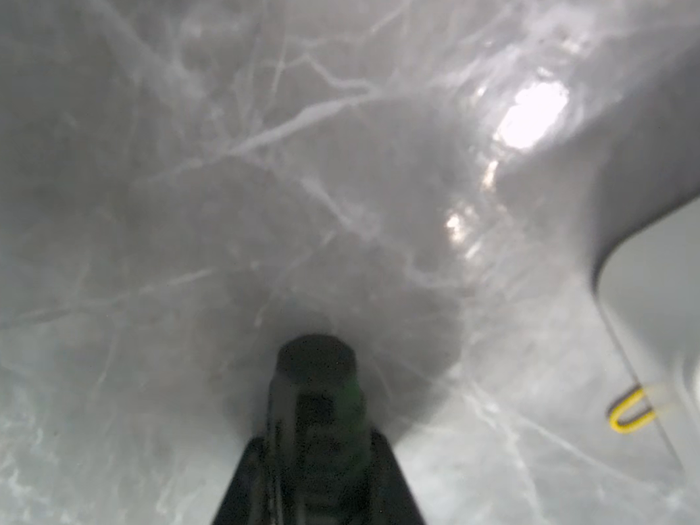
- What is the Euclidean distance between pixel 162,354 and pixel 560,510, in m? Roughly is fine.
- approximately 0.09 meters
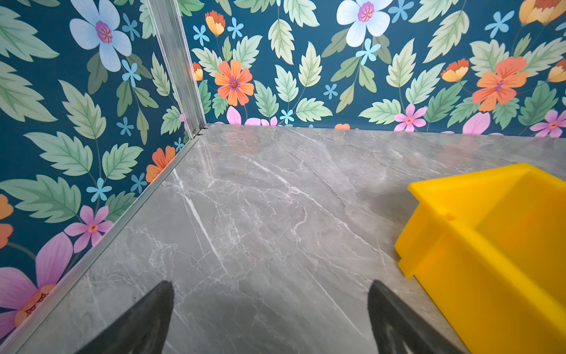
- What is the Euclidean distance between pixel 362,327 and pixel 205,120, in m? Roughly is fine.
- approximately 0.48 meters
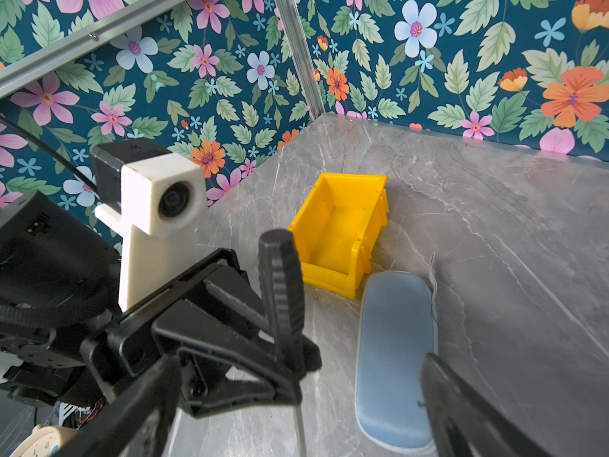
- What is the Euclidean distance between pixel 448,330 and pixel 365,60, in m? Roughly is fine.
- approximately 0.55 meters
